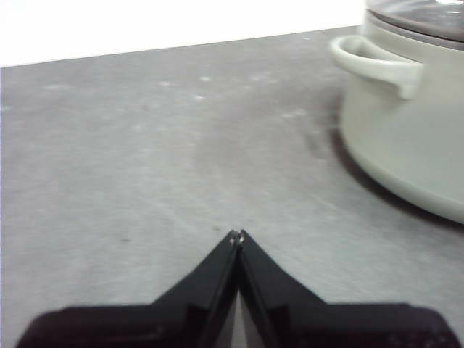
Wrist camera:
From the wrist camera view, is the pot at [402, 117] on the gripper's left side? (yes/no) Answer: No
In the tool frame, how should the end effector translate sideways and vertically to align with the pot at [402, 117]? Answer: It's 0.115 m right and 0.028 m up.
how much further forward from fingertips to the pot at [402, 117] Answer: That'd be 0.115 m.
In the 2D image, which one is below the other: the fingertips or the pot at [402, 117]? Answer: In the 2D image, the fingertips are below the pot at [402, 117].
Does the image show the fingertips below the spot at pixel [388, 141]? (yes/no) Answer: Yes.
